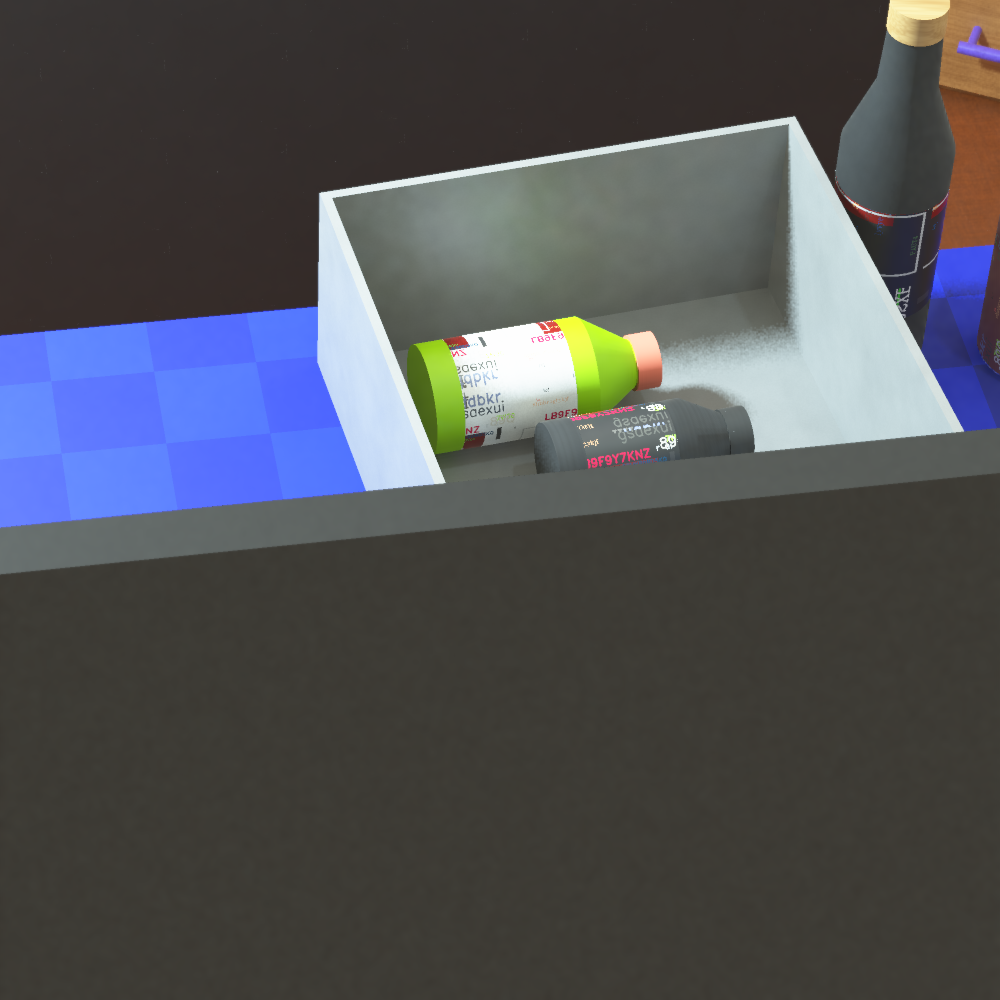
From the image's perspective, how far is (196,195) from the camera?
243.9 centimetres

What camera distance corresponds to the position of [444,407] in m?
1.924

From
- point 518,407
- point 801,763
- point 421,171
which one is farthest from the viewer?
point 421,171

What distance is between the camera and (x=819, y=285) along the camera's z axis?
6.500ft

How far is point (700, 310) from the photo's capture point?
2.051 meters

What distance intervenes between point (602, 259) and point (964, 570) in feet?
2.621

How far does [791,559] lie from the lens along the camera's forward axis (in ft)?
3.990

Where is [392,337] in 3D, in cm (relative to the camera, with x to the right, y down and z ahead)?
(-5.8, -8.7, 201.0)

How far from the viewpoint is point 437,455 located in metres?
1.964

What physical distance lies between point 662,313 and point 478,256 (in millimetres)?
121

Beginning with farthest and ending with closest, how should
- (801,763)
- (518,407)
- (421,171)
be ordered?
(421,171) → (518,407) → (801,763)

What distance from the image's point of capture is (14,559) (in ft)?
3.803

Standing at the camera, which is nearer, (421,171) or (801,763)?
(801,763)

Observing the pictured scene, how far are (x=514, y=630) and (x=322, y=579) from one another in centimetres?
7.2

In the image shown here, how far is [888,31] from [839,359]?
18.2 cm

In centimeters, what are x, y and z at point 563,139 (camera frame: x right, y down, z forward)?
(4.2, -23.7, 246.2)

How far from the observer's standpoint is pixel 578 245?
6.566 feet

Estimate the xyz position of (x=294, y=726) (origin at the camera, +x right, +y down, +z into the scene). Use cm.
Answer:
(-6.7, 7.4, 123.1)

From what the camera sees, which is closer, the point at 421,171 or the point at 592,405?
the point at 592,405

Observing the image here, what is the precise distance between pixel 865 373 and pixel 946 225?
134.9cm

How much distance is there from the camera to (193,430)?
197.3 cm

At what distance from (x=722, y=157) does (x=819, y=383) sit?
132 mm

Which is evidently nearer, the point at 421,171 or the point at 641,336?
the point at 641,336
